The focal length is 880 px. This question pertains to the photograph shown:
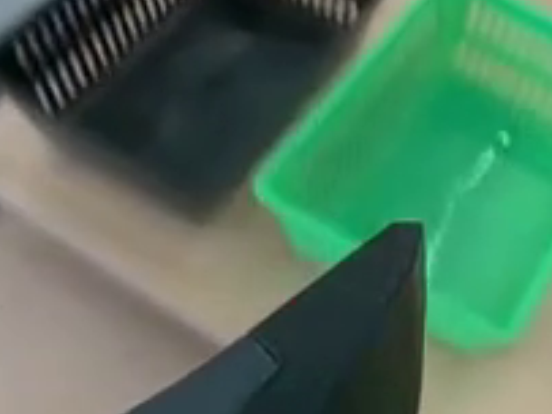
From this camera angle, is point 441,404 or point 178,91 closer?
point 441,404

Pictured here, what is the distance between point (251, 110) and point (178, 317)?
102mm

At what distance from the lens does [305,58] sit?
0.439 m

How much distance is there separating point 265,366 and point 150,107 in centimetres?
36.5

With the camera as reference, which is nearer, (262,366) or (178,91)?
(262,366)

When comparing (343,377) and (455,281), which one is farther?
(455,281)

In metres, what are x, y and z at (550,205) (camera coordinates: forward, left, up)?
(0.404, -0.129, 0.000)

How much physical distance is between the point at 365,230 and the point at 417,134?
0.187 feet

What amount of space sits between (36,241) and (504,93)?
0.229m

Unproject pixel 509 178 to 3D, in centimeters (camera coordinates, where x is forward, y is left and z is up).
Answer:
(41.4, -11.2, 1.3)

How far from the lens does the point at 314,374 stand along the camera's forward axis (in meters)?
0.070

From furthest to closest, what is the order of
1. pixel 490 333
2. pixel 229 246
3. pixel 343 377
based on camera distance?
pixel 229 246
pixel 490 333
pixel 343 377

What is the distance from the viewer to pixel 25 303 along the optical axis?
42.9cm

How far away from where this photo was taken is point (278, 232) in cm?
39.6

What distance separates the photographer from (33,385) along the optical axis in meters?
0.411

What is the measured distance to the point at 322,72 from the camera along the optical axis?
0.400m

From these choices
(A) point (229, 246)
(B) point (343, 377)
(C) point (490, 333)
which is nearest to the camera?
(B) point (343, 377)

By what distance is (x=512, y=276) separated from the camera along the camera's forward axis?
386 millimetres

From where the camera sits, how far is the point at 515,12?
385 mm

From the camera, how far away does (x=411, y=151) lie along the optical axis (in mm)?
423

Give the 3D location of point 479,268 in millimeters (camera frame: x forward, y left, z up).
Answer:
(390, -91, -28)

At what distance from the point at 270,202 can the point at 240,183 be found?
8.0 centimetres
